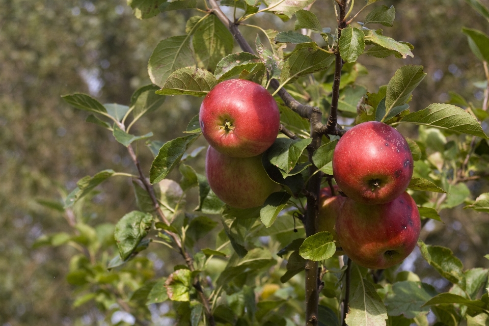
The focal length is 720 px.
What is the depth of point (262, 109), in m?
0.627
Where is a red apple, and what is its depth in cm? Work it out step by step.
Position in the image: (379, 231)
Endpoints: (338, 238), (419, 224)
Size in the image = sqrt((419 - 338)^2 + (238 - 224)^2) = 82 px
Real size ≈ 7.3 cm
Distance from the camera = focal length * real size / size in the image = 720 * 7.3 / 82 = 64.1 cm
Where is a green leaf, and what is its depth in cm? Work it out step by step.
Position in the image: (188, 82)
Endpoints: (156, 90), (216, 80)
Size in the image = sqrt((216 - 156)^2 + (90 - 80)^2) = 61 px
Real size ≈ 5.3 cm
Distance from the camera = focal length * real size / size in the image = 720 * 5.3 / 61 = 62.6 cm
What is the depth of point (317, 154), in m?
0.638
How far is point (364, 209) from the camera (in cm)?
63.4
